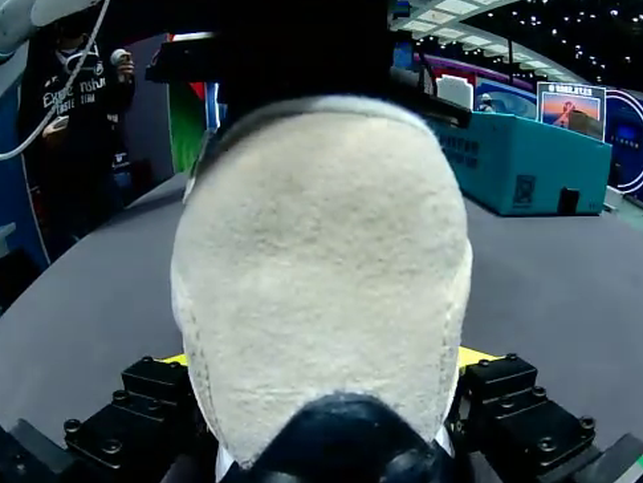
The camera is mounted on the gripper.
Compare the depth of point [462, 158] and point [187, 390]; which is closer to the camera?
Point [187, 390] is nearer.
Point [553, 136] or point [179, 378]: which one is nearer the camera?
Point [179, 378], I think.
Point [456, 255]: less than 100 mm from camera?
Yep.
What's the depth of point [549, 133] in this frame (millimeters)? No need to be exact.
271 mm from the camera.
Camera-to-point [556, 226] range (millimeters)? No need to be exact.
Estimated at 296 mm.
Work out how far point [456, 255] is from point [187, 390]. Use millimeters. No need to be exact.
About 84 mm, straight-line.
